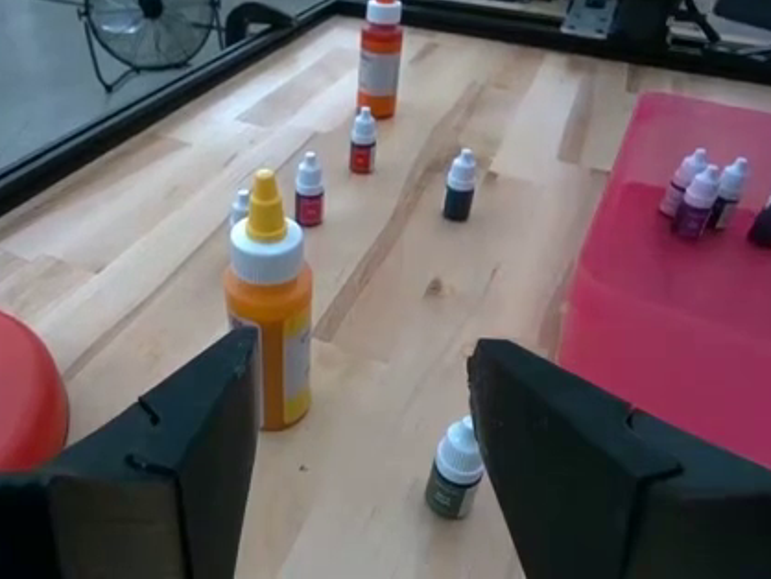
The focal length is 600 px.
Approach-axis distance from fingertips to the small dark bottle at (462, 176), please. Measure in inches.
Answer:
11.4 inches
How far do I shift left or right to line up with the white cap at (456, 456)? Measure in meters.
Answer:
right: 0.041 meters
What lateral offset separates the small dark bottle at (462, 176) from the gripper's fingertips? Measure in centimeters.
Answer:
right: 8.4 centimeters
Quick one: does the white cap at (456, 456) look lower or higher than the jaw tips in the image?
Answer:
lower
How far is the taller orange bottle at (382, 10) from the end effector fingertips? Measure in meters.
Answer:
0.429 meters
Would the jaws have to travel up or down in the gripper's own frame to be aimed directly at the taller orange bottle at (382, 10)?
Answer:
up
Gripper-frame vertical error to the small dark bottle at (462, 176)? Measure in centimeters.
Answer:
down: 3.1 centimeters
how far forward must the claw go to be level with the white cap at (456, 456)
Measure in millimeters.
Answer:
86 millimeters
